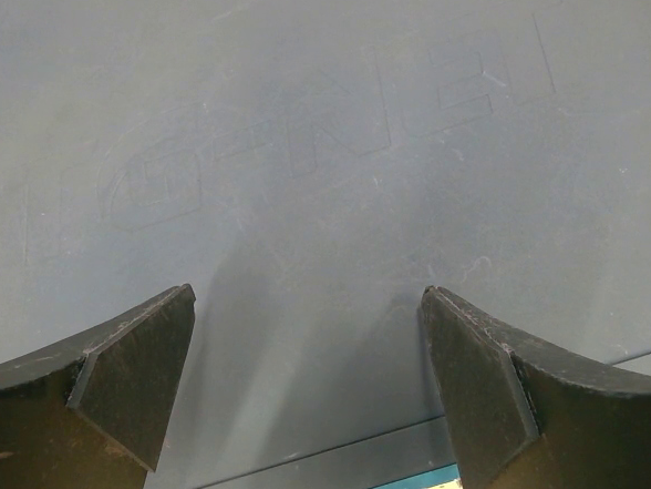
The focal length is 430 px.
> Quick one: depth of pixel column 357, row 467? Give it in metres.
0.149m or so.
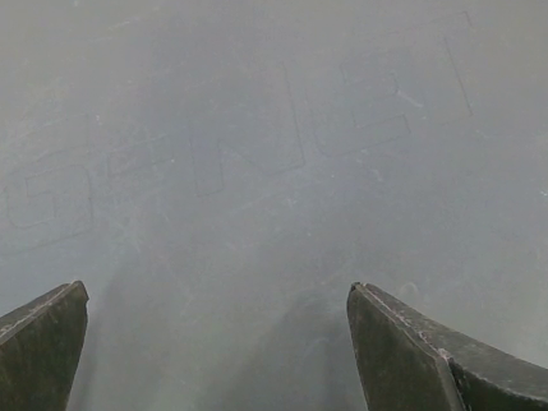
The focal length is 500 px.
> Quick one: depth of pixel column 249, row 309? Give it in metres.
0.167m or so.
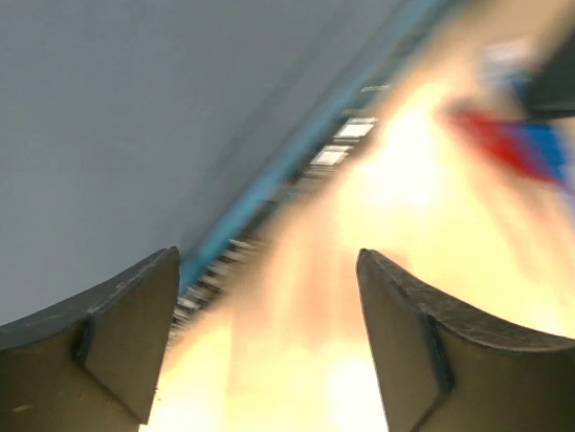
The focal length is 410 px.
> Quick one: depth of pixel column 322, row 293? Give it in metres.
0.191m or so.
